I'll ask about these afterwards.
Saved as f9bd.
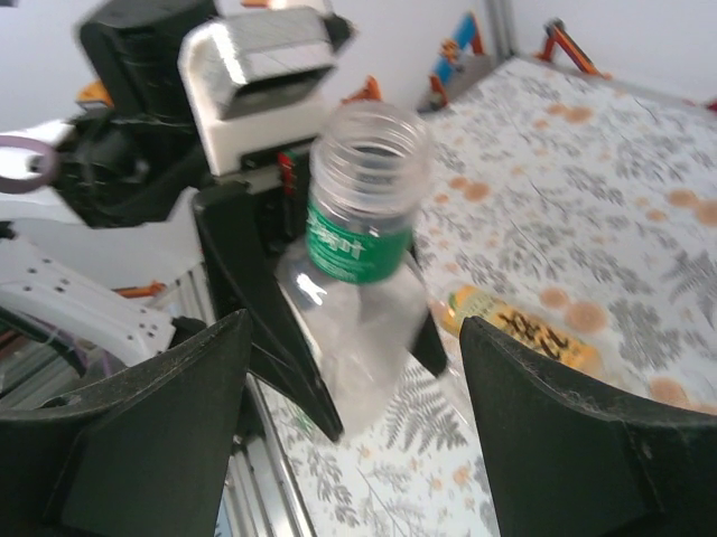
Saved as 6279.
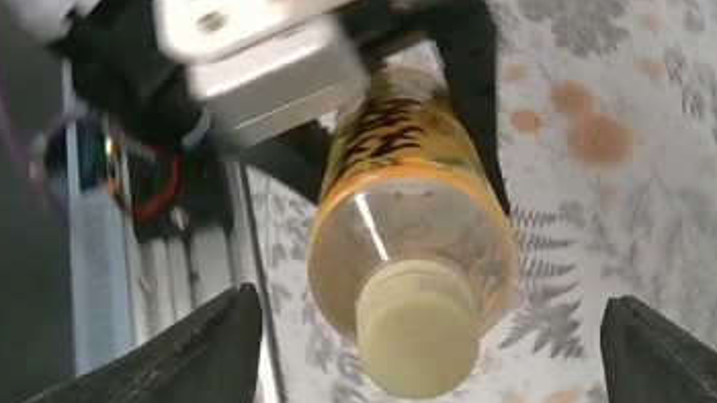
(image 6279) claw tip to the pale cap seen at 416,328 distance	5 centimetres
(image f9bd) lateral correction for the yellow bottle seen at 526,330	right
